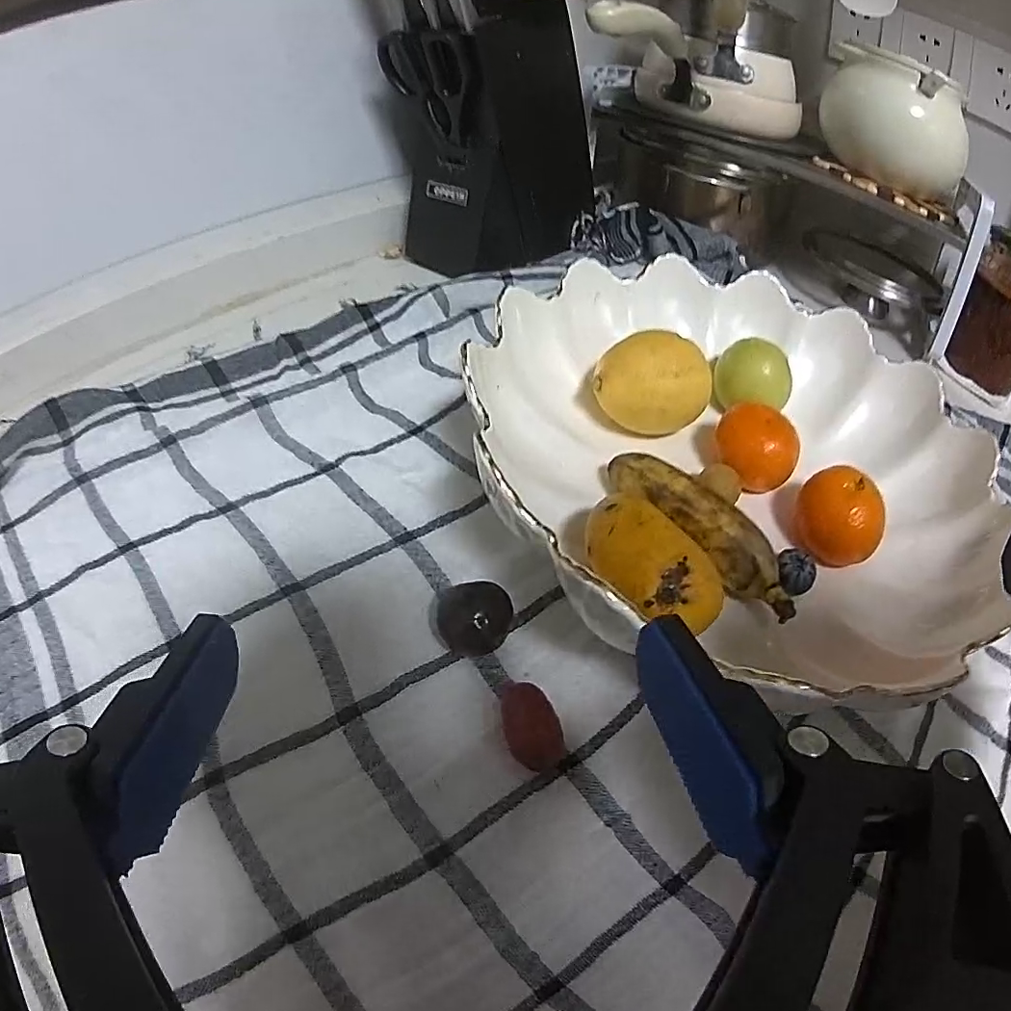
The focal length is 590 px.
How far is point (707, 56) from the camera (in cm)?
40.0
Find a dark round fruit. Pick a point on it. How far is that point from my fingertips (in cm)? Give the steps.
Where the fingertips would meet: pixel (434, 616), depth ≈ 13.1 cm
Dark round fruit: pixel (472, 609), depth ≈ 21.0 cm
Ahead = object depth − fingertip depth = 21.0 − 13.1 = 7.9 cm
Right of the fingertips ≈ 1.3 cm
Down from the fingertips ≈ 1.9 cm
Total distance = √(ahead² + right² + down²) = √(7.9² + 1.3² + 1.9²) = 8.2 cm
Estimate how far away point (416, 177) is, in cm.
44.0
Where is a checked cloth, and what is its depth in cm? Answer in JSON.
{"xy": [359, 879], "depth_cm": 15.3}
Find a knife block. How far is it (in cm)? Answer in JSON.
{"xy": [504, 206], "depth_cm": 41.6}
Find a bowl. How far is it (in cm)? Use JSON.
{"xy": [884, 632], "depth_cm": 19.7}
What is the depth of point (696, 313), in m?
0.329
